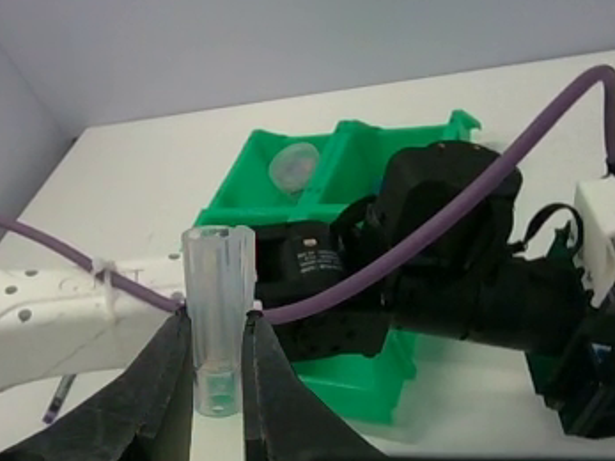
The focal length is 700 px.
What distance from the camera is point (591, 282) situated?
0.414 m

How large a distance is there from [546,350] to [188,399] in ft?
1.170

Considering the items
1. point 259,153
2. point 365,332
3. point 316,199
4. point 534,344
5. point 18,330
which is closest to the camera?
point 18,330

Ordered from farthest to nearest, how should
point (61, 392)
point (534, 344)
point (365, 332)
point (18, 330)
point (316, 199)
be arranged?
point (61, 392) > point (316, 199) > point (534, 344) > point (365, 332) > point (18, 330)

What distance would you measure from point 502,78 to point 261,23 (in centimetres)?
30.7

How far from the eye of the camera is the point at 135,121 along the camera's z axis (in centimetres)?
111.1

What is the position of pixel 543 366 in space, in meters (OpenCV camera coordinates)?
(0.147, 0.085, 0.448)

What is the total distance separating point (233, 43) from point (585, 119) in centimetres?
45.6

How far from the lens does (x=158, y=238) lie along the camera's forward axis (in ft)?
2.816

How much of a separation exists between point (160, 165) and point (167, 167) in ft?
0.055

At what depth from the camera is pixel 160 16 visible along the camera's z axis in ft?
3.078

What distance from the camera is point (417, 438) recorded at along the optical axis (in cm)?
53.9

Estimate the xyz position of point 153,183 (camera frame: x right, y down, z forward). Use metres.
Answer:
(-0.215, -0.065, 0.954)

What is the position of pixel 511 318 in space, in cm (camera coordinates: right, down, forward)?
(11.9, 5.2, 42.2)

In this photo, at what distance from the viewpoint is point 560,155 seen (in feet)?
2.297

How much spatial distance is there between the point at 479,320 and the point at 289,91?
0.614 metres

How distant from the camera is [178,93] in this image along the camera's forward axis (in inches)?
40.83

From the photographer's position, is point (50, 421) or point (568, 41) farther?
point (568, 41)

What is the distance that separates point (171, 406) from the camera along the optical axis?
9.7 cm

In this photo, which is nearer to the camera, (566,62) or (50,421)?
(50,421)

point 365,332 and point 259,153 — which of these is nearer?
point 365,332

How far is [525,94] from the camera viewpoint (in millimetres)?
785

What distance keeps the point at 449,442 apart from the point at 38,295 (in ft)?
1.057
